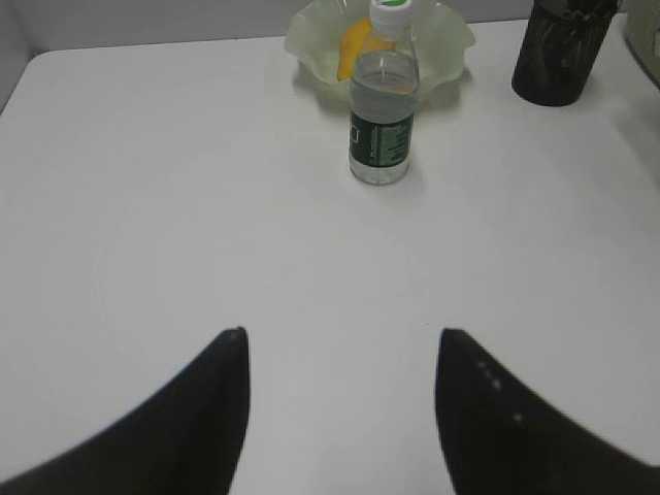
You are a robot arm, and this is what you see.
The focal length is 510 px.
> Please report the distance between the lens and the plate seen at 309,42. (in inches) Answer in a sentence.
That's 23.8 inches.
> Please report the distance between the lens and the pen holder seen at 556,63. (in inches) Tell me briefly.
21.2 inches.
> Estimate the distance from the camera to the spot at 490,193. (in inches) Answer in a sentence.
I'd say 19.0 inches.
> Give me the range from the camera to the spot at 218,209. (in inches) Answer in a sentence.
The depth is 18.6 inches.
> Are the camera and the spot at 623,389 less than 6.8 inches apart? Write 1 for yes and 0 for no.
0
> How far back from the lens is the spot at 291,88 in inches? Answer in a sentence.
Its depth is about 23.6 inches.
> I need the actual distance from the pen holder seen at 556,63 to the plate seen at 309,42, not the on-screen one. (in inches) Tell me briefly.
About 10.8 inches apart.
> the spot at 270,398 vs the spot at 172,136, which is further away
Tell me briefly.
Looks like the spot at 172,136.
